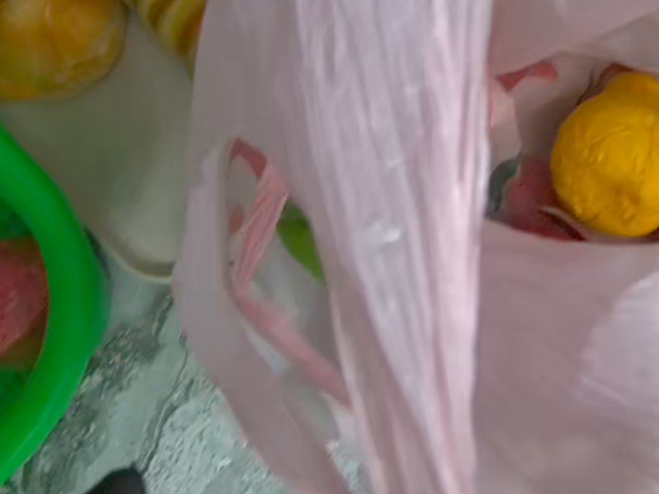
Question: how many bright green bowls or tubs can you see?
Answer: there's just one, partly in view.

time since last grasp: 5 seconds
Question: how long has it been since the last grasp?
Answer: it's been 5 seconds since the last grasp.

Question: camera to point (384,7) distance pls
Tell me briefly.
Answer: Roughly 83 millimeters from the viewpoint.

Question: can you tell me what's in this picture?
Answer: a thin pale pink plastic bag hangs across the view, with a round yellow fruit-like item on the right, part of a green container and a pale tray on the left, and a grey-green marbled surface below.

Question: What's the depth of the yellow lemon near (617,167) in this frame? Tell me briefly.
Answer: It's 264 millimeters away.

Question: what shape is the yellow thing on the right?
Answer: it's roundish, like a slightly lumpy ball.

